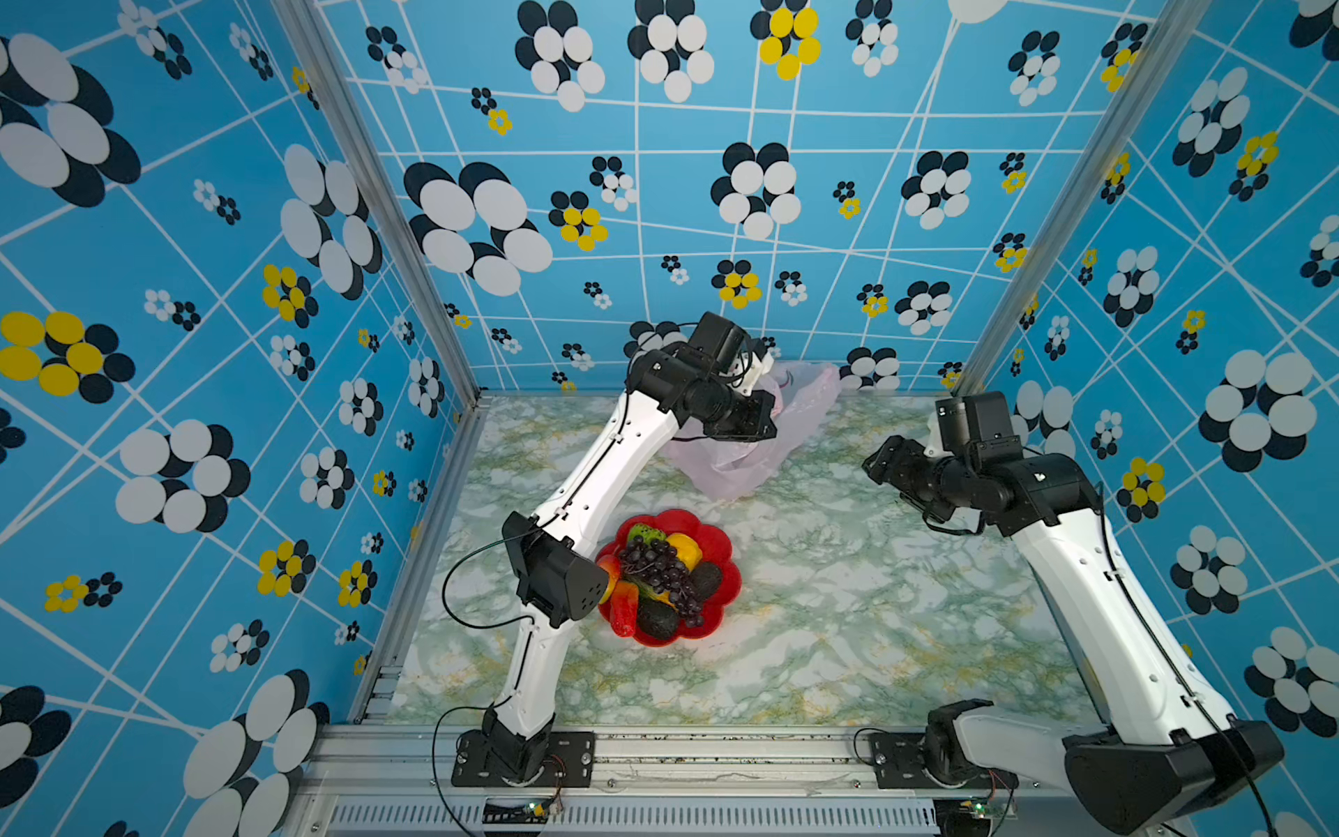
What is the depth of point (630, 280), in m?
1.05
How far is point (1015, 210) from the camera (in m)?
0.92
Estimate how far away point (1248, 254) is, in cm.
63.8
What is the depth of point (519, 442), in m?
1.14
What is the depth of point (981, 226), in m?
0.95
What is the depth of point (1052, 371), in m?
0.99
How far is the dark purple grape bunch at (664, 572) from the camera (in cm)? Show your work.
Real size ≈ 15.5 cm
Opposite edges: (627, 544), (700, 601)
Size in the image = √((700 - 627)² + (601 - 544)²) = 93 px
Focal length ≈ 510 px
Distance from the camera = focal length × real size / size in the image = 510 × 15.5 / 93 = 85.0 cm
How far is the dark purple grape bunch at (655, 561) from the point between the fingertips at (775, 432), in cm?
29.0
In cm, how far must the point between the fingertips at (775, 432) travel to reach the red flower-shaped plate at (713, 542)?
26.4
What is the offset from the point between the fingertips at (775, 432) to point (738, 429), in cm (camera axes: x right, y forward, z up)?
-6.3, -8.0, 0.4
